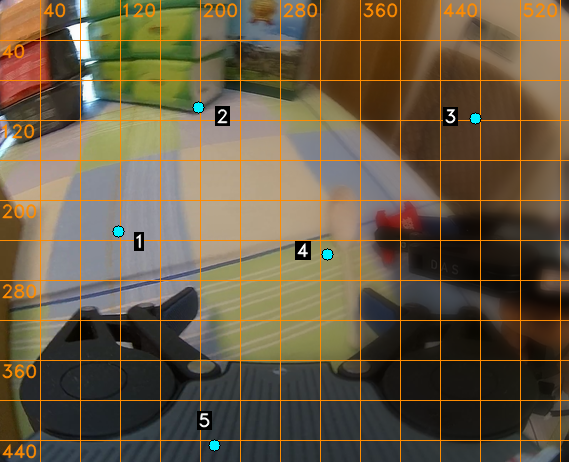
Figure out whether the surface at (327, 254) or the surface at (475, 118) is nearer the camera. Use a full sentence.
Of the surface at (475, 118) and the surface at (327, 254), the lower depth value goes to the surface at (327, 254).
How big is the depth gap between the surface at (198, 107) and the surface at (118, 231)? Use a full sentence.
The range offset of the surface at (198, 107) beyond the surface at (118, 231) is 15.1 cm.
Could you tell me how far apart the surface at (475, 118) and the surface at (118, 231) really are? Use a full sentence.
The Euclidean distance from the surface at (475, 118) to the surface at (118, 231) measures 78.1 cm.
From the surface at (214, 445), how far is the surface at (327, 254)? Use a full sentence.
Between the surface at (214, 445) and the surface at (327, 254), the distance is 20.0 cm.
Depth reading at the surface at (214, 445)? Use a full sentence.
In this image, the depth of the surface at (214, 445) is roughly 3.5 cm.
